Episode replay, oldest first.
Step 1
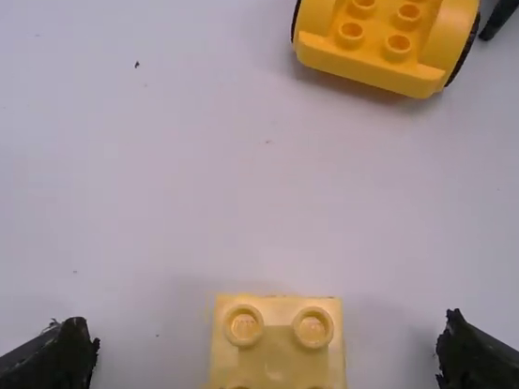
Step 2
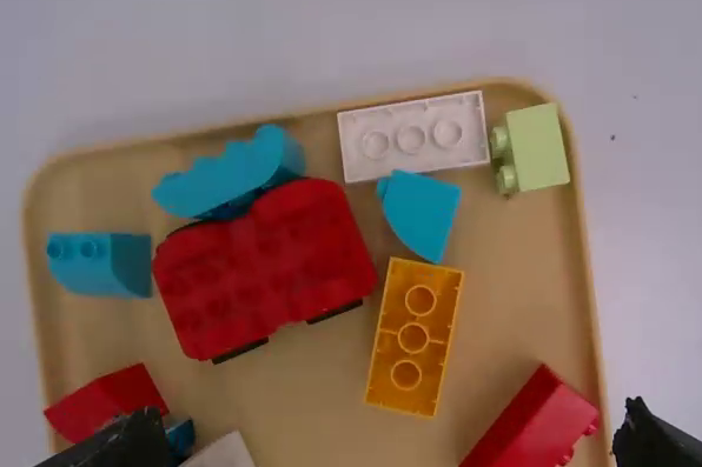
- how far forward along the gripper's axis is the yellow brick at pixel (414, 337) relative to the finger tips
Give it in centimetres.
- 9.6 centimetres
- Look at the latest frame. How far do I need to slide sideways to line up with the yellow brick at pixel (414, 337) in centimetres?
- 1.1 centimetres right
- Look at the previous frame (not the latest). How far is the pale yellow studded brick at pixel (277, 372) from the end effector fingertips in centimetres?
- 1.1 centimetres
